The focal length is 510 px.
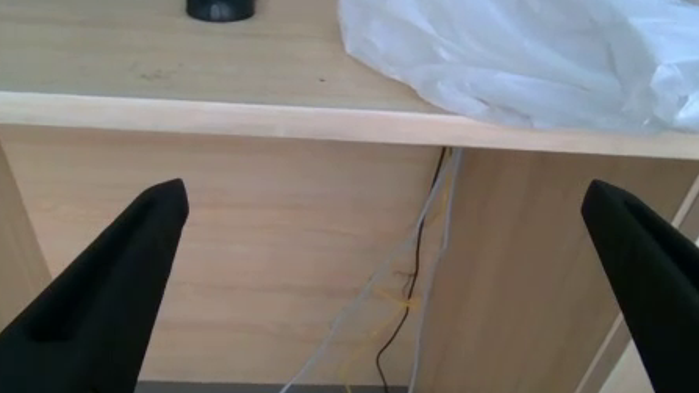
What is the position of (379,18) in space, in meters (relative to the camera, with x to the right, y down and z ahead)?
(0.016, -0.102, 0.297)

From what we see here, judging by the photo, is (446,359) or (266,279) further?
(266,279)

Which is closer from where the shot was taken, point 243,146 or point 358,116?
point 358,116

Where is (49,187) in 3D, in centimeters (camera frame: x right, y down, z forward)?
(-48.9, -1.5, 82.7)

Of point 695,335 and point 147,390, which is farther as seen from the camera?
point 147,390

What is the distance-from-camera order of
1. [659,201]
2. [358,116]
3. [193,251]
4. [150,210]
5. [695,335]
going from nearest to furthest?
[695,335], [150,210], [358,116], [659,201], [193,251]

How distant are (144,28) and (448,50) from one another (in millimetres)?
207

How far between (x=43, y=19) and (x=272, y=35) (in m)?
0.154

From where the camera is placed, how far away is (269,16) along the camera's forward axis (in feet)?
1.262

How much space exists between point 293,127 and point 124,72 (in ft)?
0.339

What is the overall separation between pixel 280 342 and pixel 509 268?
59.3 cm

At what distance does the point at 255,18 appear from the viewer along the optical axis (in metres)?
0.379

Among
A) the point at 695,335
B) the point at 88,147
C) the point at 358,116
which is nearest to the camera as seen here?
the point at 695,335

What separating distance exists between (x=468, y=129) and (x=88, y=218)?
78.2cm

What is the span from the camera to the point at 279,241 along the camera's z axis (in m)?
0.904

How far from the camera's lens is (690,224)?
1.077 ft

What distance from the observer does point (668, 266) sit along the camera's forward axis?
99 mm

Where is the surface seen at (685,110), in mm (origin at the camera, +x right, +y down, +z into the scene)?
(126, -32, 193)

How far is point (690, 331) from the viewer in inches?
3.51

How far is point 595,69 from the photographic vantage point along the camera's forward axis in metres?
0.226

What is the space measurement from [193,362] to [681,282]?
1.109 m

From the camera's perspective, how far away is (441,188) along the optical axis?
82.1 centimetres

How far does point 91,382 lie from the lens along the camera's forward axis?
7.9 centimetres
